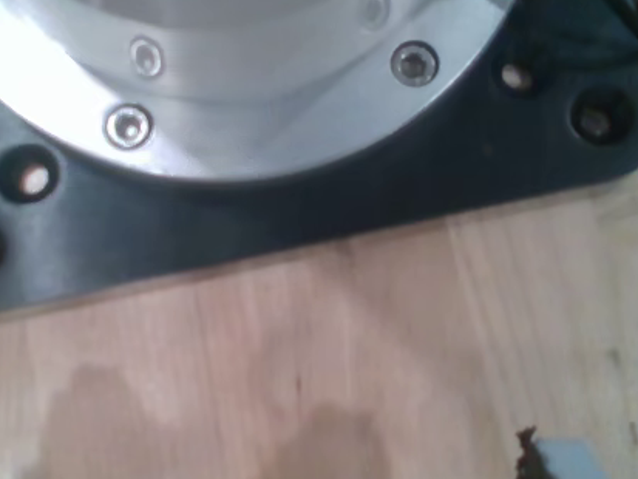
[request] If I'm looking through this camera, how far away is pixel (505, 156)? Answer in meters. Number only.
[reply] 0.182
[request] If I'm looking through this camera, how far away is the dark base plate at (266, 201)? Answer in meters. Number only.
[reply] 0.180
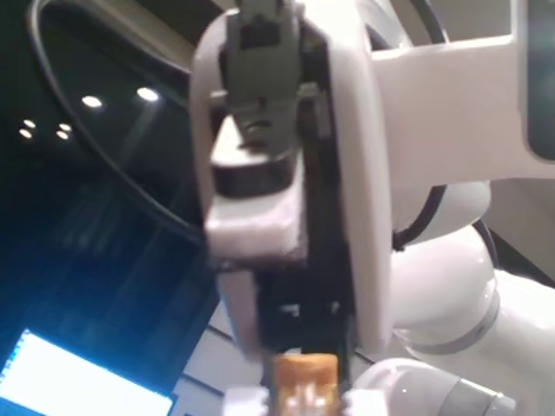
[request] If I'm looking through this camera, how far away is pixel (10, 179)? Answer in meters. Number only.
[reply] 2.873
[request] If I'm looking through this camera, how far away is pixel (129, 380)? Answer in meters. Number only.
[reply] 2.348
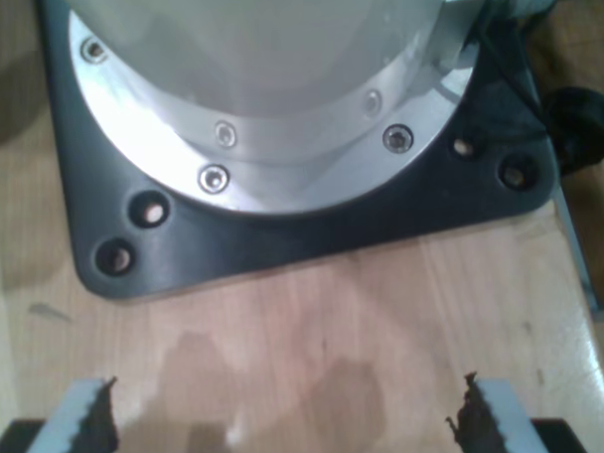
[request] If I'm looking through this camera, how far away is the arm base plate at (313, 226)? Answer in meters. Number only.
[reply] 0.181
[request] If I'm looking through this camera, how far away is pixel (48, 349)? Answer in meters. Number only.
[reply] 0.181
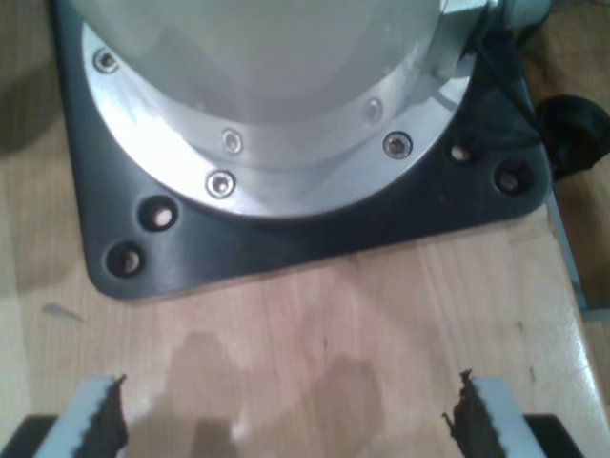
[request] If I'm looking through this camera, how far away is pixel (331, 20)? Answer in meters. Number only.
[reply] 0.109
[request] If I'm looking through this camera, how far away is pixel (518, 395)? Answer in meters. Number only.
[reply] 0.174
